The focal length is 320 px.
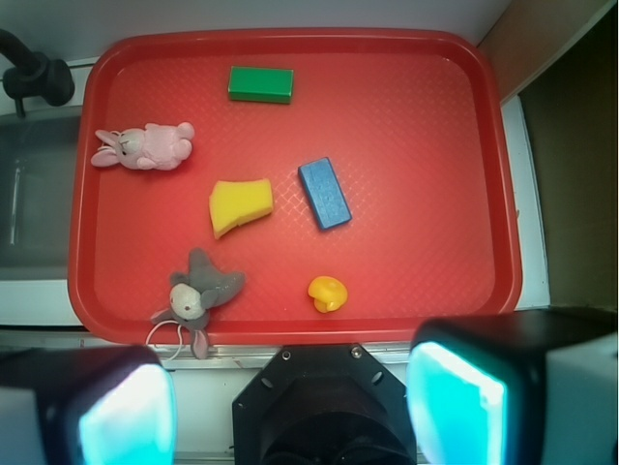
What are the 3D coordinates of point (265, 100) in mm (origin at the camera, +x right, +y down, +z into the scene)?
(-27, -131, 302)

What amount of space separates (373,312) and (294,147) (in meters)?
0.167

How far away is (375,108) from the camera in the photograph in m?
0.303

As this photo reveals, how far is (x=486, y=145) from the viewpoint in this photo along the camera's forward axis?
0.967ft

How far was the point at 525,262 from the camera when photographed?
291mm

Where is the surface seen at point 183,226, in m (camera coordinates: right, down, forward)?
(-0.102, -0.010, 0.292)

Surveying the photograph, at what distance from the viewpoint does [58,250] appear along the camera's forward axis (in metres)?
0.296

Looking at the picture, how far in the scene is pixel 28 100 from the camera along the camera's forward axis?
0.304m

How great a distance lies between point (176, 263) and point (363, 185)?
18.5 centimetres

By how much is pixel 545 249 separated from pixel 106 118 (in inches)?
17.61

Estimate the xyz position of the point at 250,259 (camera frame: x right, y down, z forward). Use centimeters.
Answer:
(-3.9, 2.0, 28.8)

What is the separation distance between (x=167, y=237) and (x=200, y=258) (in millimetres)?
46

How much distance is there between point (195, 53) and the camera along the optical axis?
309mm

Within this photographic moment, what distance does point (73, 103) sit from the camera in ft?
1.014

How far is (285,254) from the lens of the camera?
289 millimetres

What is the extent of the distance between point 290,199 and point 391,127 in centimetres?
11.9

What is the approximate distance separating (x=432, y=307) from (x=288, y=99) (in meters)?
0.234

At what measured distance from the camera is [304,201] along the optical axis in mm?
293
